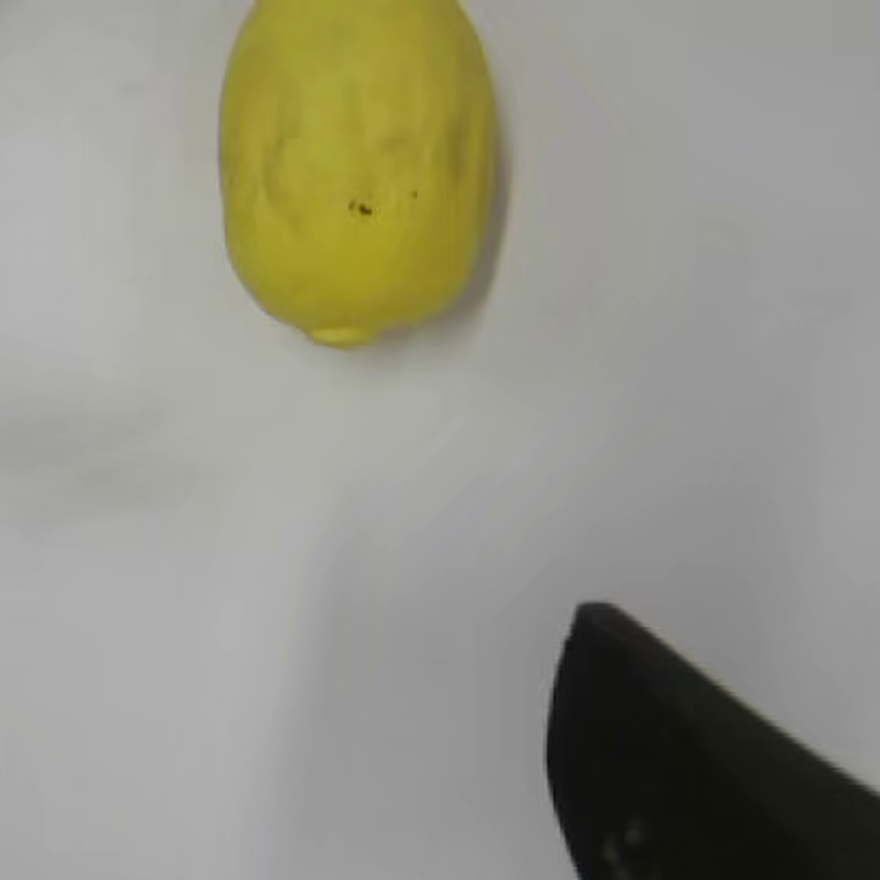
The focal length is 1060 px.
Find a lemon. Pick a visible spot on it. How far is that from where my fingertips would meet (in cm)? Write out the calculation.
Where the fingertips would meet: pixel (273, 702), depth ≈ 12.1 cm
Lemon: pixel (357, 156), depth ≈ 22.3 cm
Forward = object depth - fingertip depth = 22.3 - 12.1 = 10.2 cm
Right of the fingertips ≈ 1.7 cm
Down from the fingertips ≈ -9.3 cm
Straight-line distance = √(forward² + right² + down²) = √(10.2² + 1.7² + (-9.3)²) = 13.9 cm
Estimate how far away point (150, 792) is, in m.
0.314
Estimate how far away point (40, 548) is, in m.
0.309
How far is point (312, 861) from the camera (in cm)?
31.2
